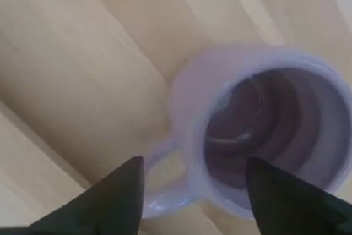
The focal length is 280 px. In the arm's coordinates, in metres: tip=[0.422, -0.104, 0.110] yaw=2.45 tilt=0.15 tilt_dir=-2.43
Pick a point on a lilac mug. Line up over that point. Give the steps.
Lilac mug: pixel (267, 131)
Where the gripper would land: (183, 120)
Error right in the image ≈ 0.058 m
Error up in the image ≈ -0.003 m
Image right, in the arm's axes = (cos(yaw), sin(yaw)) = (cos(2.45), sin(2.45)) = (-0.770, 0.638)
Image up, in the arm's axes = (-sin(yaw), cos(yaw)) = (-0.638, -0.770)
Move = error right * image right + error up * image up = 0.058 * (-0.770, 0.638) + (-0.003) * (-0.638, -0.770) = (-0.043, 0.039) m
Goal = tip + move = (0.422, -0.104) + (-0.043, 0.039) = (0.379, -0.065) m
Length of the move = sqrt((-0.043)^2 + 0.039^2) = 0.058 m
Lined up before moving (within 0.02 m)? 0.058 >= 0.02, so no
